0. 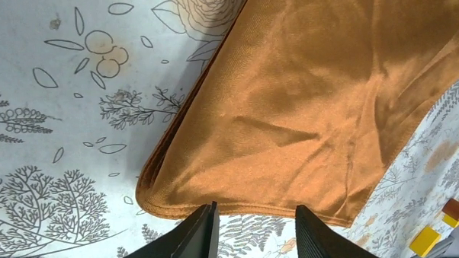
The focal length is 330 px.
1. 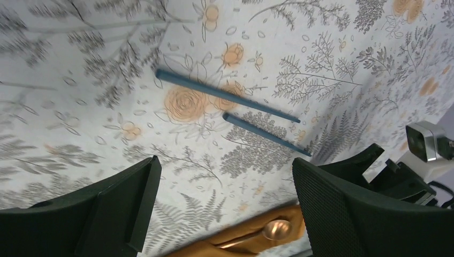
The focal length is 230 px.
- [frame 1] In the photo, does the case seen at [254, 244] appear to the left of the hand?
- No
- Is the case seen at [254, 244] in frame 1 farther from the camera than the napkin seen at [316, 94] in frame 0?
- Yes
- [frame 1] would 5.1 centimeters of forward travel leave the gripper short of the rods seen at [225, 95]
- Yes
